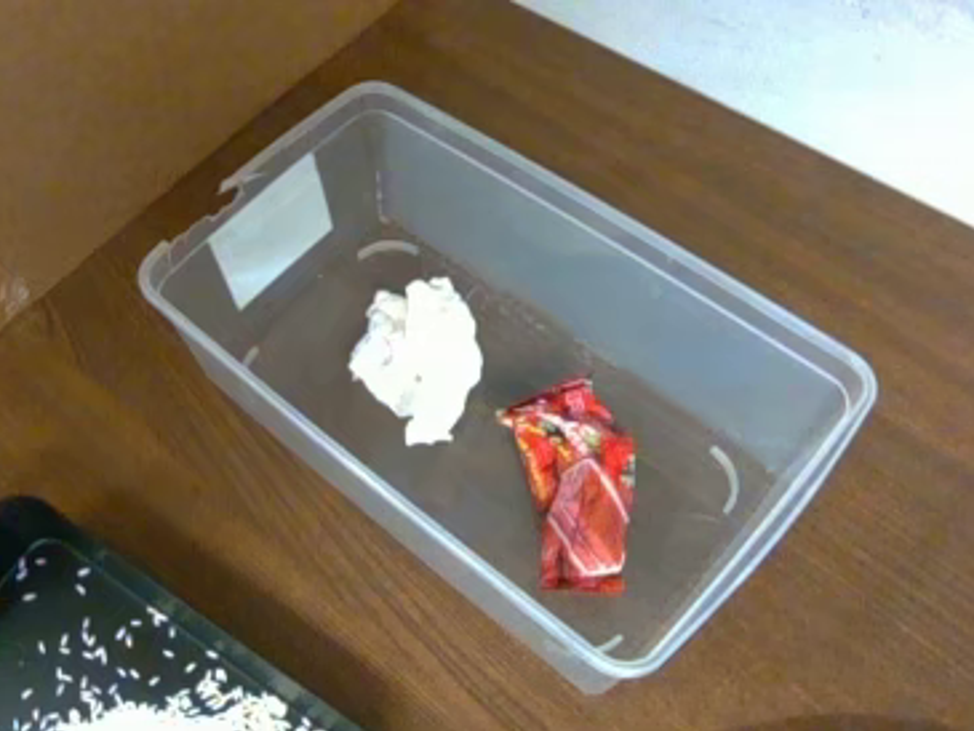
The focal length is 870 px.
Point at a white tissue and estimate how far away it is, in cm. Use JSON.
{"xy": [417, 361], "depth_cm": 48.3}
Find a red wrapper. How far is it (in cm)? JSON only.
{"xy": [569, 441], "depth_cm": 44.2}
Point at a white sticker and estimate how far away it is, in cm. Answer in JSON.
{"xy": [281, 225], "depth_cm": 50.7}
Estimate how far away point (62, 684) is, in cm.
44.6
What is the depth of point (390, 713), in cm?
42.7
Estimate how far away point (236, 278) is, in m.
0.50
